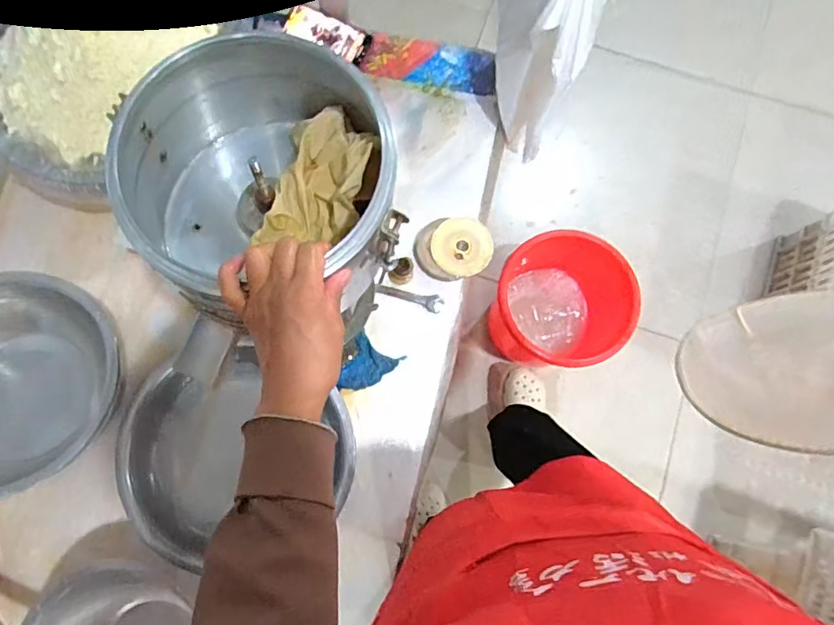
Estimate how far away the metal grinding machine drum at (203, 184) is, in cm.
50.4
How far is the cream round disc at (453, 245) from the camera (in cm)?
84.5
